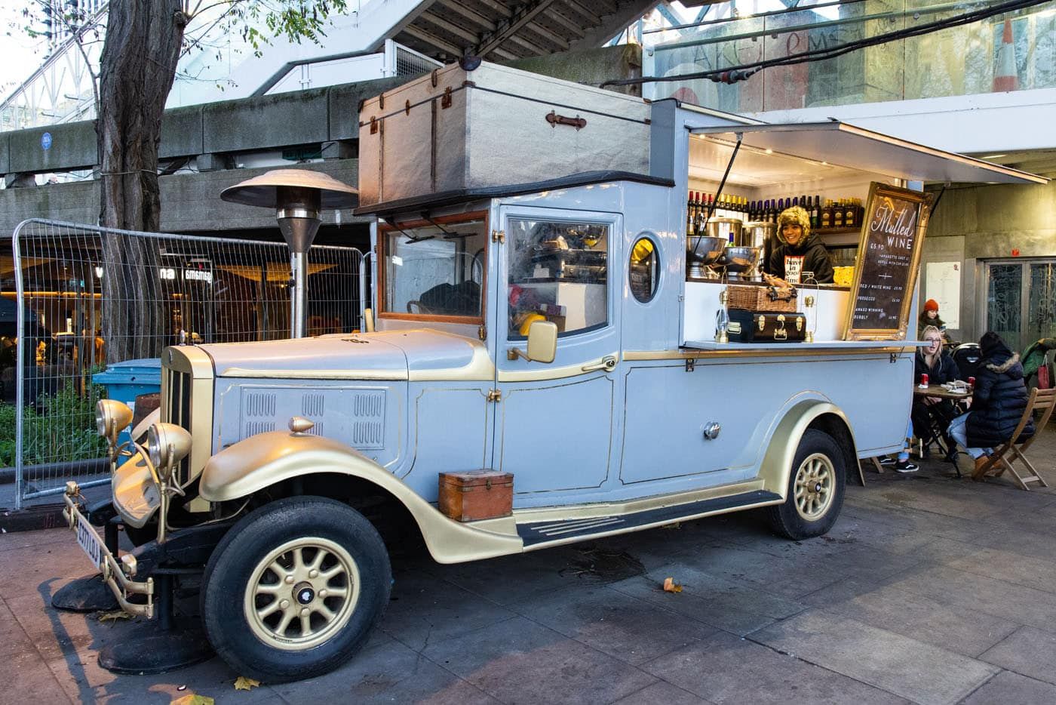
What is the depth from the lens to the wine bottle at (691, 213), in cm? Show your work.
Edges: (691, 190), (691, 235)
Actual size parallel to the image plane ≈ 38.4 cm
Size in the image = 235 − 190 = 45 px
Focal length ≈ 800 px
Depth = focal length × actual size ÷ size in the image = 800 × 38.4 ÷ 45 = 682.7 cm
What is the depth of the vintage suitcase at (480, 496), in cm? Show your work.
Edges: (438, 496), (513, 496)
Actual size parallel to the image plane ≈ 39.4 cm
Size in the image = 513 − 438 = 75 px
Depth = focal length × actual size ÷ size in the image = 800 × 39.4 ÷ 75 = 420.3 cm
